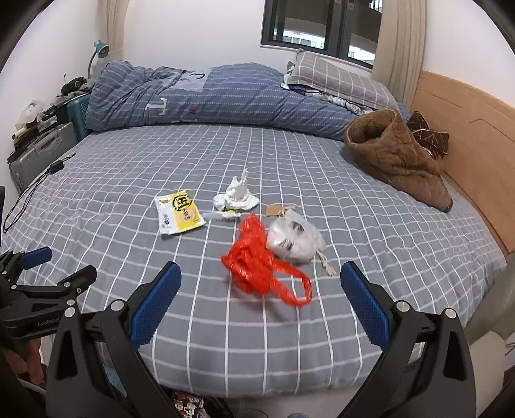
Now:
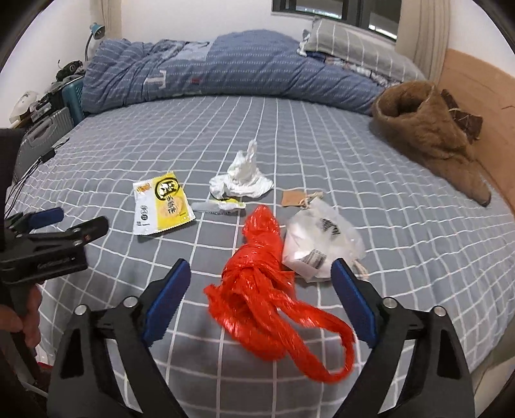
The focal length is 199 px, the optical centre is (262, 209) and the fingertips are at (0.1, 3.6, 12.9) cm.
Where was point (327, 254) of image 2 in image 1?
[294, 242]
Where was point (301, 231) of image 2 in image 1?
[278, 228]
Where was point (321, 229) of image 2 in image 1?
[292, 228]
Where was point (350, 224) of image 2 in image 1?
[314, 227]
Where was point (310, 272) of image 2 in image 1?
[284, 253]
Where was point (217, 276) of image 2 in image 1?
[222, 260]
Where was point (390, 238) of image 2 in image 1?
[347, 237]
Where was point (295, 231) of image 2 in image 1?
[274, 228]
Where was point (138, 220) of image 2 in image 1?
[162, 224]
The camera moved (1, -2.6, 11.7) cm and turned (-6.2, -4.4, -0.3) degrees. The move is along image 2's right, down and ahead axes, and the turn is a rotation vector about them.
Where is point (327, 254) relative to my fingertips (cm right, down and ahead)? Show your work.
Same point in image 1: (294, 242)
Lens distortion: too large to triangulate
Estimated depth ≈ 19.0 cm
Right of the camera ≈ 6.6 cm
Down from the camera ≈ 4.6 cm
Offset = (right, down, depth) - fingertips = (6.6, 4.6, 19.0) - (0.1, 3.6, 12.9) = (6.5, 1.0, 6.1) cm
Is that point where the fingertips would close? no
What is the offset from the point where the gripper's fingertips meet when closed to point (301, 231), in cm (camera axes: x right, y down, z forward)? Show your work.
Same point in image 1: (278, 228)
Lens distortion: small
Corrected for the turn = (278, 228) rotated by (6.2, 4.4, 0.3) degrees = (293, 207)
Disparity in y = 207 - 231 = -24 px
Pixels from centre = 207 - 209 = -2 px
Depth = (focal length * move down - pixels from centre * move ahead) / disparity = (199 * (-2.6) - (-2) * 11.7) / (-24) = (-517.4 - (-23.4)) / (-24) = -494 / (-24) = 20.6 cm
Right of the camera ≈ 4.2 cm
Down from the camera ≈ 2.4 cm
Offset = (right, down, depth) - fingertips = (4.2, 2.4, 20.6) - (0.1, 3.6, 12.9) = (4.1, -1.2, 7.7) cm
Is that point where the fingertips would close? no
